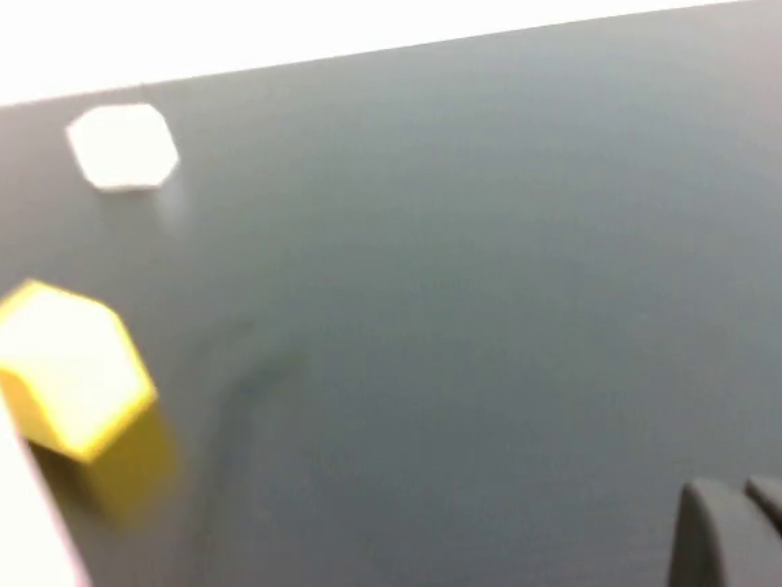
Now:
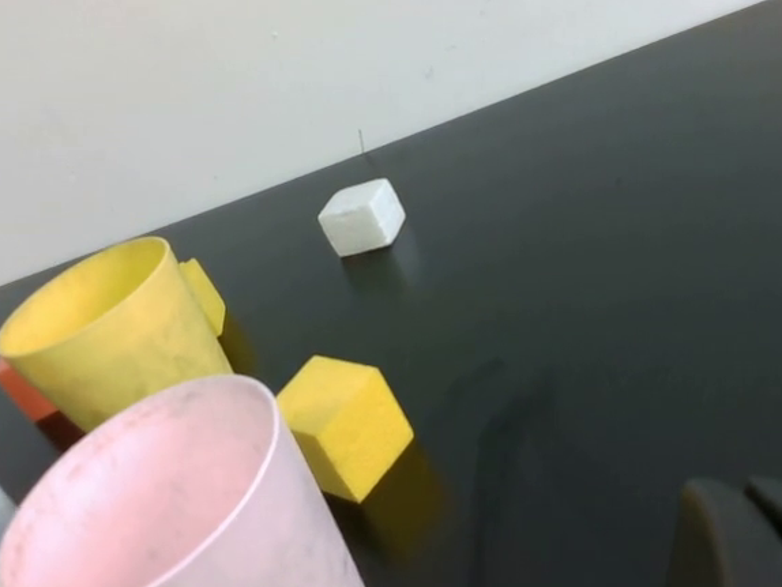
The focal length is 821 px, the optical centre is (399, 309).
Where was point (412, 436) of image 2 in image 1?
[149, 391]
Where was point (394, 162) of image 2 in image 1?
[172, 100]
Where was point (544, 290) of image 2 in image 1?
[311, 255]
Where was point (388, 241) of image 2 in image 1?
[155, 182]
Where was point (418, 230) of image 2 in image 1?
[188, 175]
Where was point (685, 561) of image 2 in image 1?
on the gripper
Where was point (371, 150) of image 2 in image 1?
[149, 83]
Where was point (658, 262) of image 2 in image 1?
[425, 243]
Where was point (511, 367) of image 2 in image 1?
[265, 328]
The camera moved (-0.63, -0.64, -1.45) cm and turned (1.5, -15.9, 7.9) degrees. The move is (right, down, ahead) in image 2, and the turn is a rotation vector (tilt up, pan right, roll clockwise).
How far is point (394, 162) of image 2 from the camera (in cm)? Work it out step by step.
In image 1: (172, 100)
Lens distortion: small
Corrected for the turn = (172, 100) rotated by (-1.5, 15.9, -7.9) degrees = (382, 147)
Shift in y = 147 - 162 = -15 px
Pixels from centre = 147 - 309 = -162 px
Depth = (focal length · move down - pixels from centre · move ahead) / shift = (821 · (-0.64) - (-162) · (-1.45)) / (-15) = (-525.44 - 234.9) / (-15) = -760.34 / (-15) = 50.7 cm
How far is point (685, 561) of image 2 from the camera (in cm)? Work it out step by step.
In image 1: it moves with the camera, so can't triangulate
Estimated depth ≈ 10.9 cm
